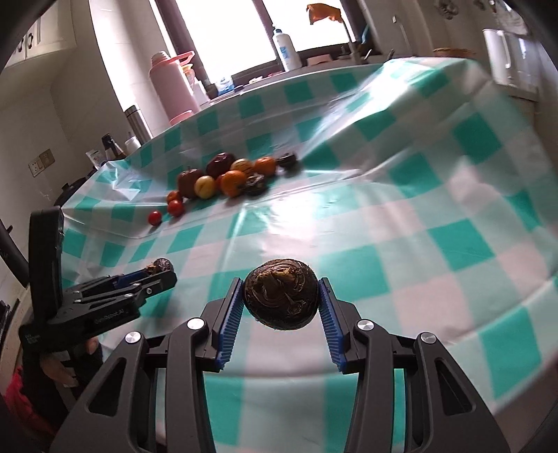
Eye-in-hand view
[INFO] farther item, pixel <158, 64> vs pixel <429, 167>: pixel <158, 64>
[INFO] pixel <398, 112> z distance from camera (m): 0.23
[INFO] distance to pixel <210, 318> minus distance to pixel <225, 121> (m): -0.36
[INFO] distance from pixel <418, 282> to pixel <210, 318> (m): 0.15
